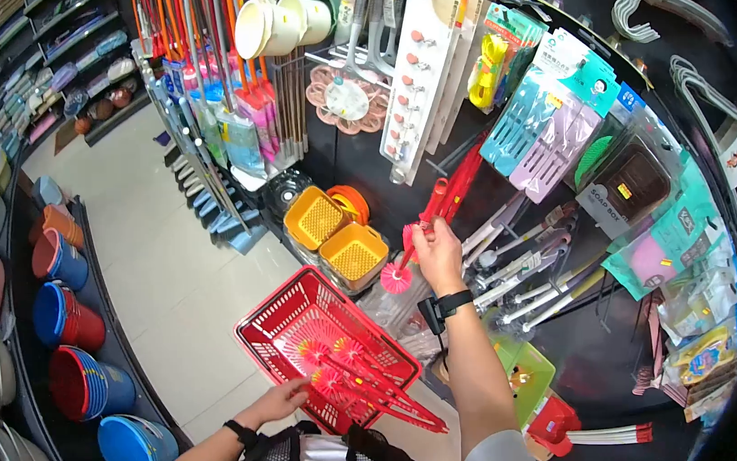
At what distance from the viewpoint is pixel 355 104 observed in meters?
0.824

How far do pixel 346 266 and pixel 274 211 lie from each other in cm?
43.5

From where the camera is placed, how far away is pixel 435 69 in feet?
1.261

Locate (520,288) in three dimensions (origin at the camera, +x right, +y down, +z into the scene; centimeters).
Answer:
(50.9, 19.7, 82.0)

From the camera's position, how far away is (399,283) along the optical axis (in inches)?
31.15

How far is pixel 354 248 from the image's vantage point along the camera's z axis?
4.077ft

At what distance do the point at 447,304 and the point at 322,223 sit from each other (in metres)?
0.927

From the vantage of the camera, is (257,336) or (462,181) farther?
(257,336)

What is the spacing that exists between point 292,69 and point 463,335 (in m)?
0.909

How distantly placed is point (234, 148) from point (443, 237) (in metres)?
1.167

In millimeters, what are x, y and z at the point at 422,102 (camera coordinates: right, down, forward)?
(98, -222, 446)

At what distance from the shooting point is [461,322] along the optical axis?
0.400m

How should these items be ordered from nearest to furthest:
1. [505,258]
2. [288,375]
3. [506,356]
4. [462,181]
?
[462,181]
[288,375]
[505,258]
[506,356]

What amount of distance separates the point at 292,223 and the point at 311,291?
1.271 ft

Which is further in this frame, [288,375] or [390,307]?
[390,307]

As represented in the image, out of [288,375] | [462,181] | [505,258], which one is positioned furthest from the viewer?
[505,258]

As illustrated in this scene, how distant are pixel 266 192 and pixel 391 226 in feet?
2.107

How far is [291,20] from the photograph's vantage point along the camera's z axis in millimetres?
523

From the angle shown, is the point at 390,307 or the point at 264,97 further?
the point at 390,307

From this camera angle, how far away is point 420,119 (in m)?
0.474

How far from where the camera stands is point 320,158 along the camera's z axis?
1.371 meters

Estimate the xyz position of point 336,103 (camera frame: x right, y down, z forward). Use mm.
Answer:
(-99, -413, 842)

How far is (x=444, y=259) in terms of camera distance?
459 mm
